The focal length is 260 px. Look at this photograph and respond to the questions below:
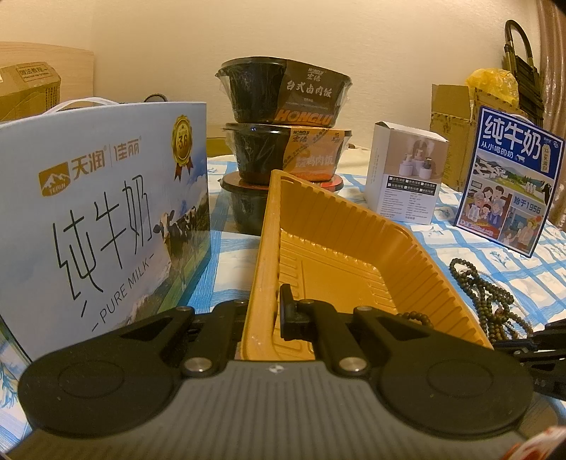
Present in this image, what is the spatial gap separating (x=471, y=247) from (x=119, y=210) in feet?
1.784

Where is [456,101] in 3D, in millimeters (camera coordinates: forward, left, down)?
(752, -694, -471)

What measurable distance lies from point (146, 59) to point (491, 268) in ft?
4.791

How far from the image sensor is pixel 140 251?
0.166 meters

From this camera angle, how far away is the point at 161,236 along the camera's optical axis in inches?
7.83

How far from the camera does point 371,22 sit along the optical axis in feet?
3.176

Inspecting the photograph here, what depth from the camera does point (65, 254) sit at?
9.3cm

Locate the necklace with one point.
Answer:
(485, 294)

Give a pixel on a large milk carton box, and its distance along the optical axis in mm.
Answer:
[99, 219], 119 mm

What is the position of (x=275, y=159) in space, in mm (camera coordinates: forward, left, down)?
(350, 0, -87)

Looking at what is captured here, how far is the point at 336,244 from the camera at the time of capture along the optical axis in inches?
13.47

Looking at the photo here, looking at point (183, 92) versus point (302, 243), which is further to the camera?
point (183, 92)

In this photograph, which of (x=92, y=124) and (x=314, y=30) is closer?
(x=92, y=124)

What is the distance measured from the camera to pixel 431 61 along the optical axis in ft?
3.440

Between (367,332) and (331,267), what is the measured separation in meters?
0.231

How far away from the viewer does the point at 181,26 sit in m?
0.916

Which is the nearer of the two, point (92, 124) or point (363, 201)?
point (92, 124)

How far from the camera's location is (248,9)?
91.6cm

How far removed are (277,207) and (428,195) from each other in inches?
15.45
